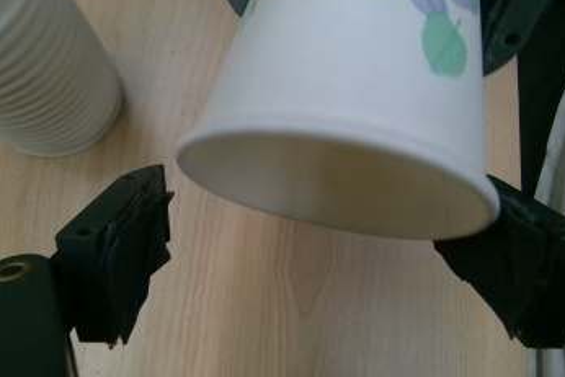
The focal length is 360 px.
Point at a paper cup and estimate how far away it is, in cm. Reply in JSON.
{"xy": [366, 46], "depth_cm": 5.7}
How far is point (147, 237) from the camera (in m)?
0.086
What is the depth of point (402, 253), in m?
0.200
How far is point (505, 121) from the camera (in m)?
0.224
